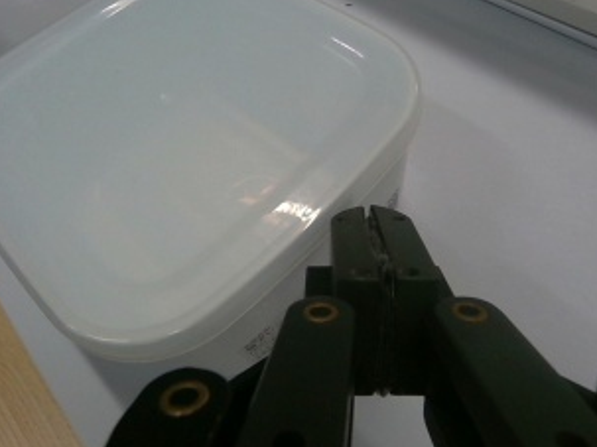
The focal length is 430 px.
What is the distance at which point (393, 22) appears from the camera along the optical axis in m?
0.22

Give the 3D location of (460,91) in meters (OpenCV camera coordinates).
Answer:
(0.074, -0.060, 0.189)

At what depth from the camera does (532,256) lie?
0.485 ft

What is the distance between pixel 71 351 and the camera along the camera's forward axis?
165mm

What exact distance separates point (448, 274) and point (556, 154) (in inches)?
2.76

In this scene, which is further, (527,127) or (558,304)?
(527,127)

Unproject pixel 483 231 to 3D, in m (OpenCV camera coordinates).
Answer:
(0.070, 0.003, 0.156)

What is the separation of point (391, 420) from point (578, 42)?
0.19 meters

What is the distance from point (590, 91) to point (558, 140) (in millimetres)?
32

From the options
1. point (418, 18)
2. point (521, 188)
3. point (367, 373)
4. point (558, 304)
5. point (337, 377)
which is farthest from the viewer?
point (418, 18)

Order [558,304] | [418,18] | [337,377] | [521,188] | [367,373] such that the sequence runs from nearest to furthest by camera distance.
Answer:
[337,377], [367,373], [558,304], [521,188], [418,18]

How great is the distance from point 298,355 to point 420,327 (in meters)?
0.03

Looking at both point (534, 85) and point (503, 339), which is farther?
point (534, 85)

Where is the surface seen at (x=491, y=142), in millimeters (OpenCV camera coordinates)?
(81, -34, 174)

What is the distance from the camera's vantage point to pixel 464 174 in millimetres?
169

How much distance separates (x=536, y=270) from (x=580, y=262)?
0.01 m

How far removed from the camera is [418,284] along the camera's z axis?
0.255 ft

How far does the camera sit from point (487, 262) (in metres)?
0.15

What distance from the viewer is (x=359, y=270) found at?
3.27 inches

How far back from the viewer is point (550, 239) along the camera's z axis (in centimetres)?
15.0

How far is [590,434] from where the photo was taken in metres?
0.04

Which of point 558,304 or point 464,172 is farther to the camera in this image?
point 464,172
